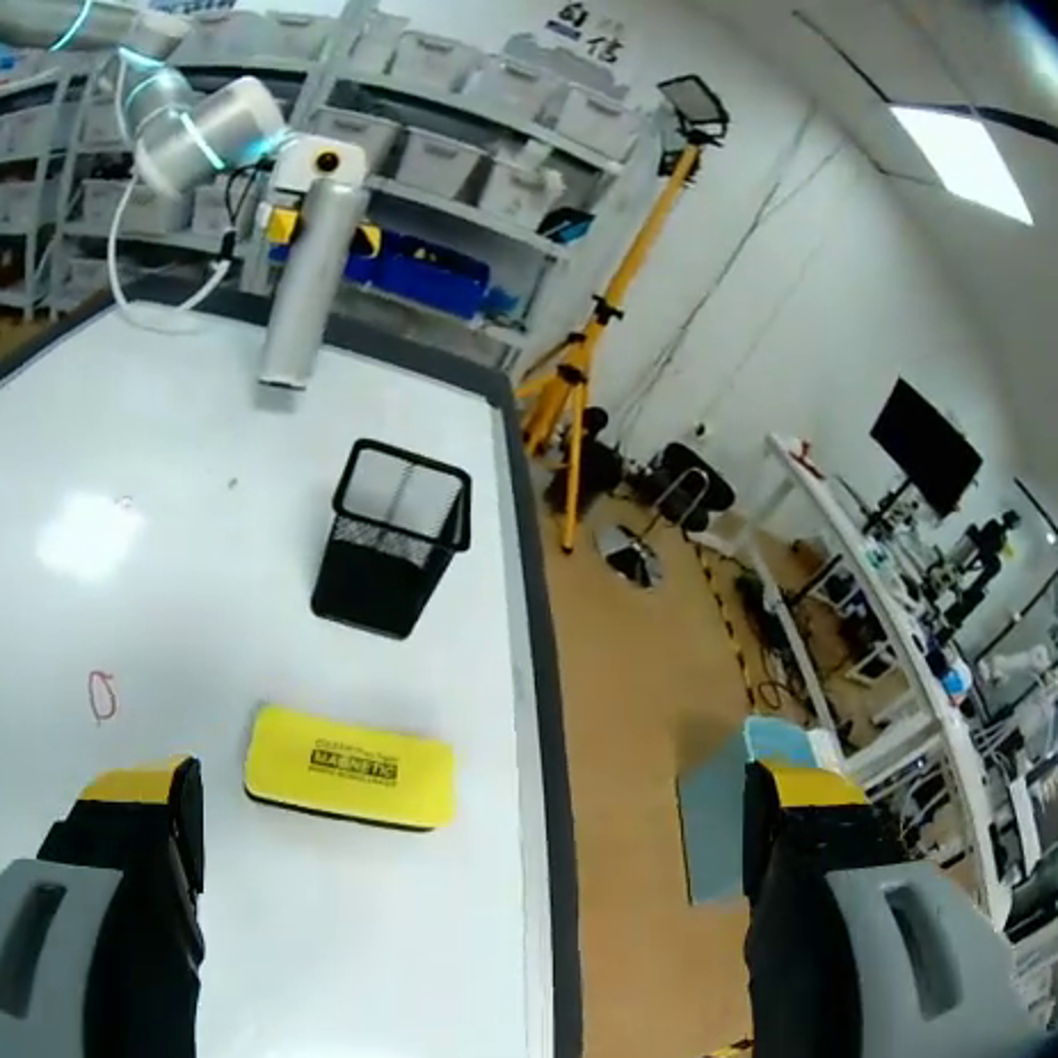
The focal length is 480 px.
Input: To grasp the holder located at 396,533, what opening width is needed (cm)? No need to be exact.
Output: It measures about 7 cm.
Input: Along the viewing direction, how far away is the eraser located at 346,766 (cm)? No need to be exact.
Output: It's about 22 cm away.
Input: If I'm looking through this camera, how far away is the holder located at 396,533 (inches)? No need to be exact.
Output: Around 10 in.
